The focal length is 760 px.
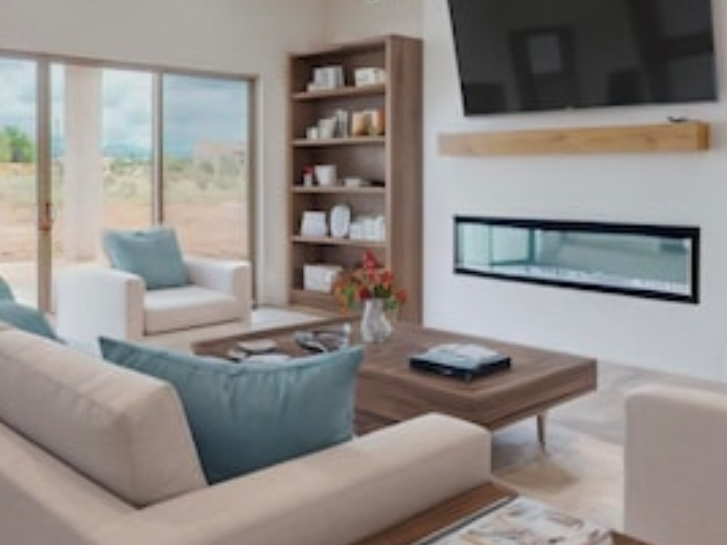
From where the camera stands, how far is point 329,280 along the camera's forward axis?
6.74 m

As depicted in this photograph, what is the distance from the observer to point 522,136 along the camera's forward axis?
518cm

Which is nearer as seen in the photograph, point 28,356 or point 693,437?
point 28,356

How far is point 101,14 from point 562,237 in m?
3.78

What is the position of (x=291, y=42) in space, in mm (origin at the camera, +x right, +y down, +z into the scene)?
(-683, -2174, 6893)

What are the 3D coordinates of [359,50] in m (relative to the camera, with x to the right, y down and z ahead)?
(-0.05, -1.96, 6.50)

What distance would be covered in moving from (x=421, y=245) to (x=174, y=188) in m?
2.15

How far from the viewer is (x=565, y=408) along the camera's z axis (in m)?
4.05

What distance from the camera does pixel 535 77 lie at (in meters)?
5.07

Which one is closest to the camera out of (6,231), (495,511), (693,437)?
(495,511)

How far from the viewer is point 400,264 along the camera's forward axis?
619 cm

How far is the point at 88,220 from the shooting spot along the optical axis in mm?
5862

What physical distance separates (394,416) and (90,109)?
390 centimetres

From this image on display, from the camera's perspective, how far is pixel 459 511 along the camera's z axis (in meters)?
1.67

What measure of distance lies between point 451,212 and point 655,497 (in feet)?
12.1

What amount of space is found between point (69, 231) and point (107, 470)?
15.6 ft

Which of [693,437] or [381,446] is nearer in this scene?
[381,446]

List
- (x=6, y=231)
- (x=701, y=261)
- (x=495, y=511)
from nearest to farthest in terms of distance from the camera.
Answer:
1. (x=495, y=511)
2. (x=701, y=261)
3. (x=6, y=231)

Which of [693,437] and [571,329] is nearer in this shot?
[693,437]

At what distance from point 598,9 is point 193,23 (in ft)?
10.7

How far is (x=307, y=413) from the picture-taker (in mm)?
1627

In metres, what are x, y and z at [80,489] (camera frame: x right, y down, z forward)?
(-0.52, 0.39, 1.41)

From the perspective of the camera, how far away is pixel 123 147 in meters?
6.04
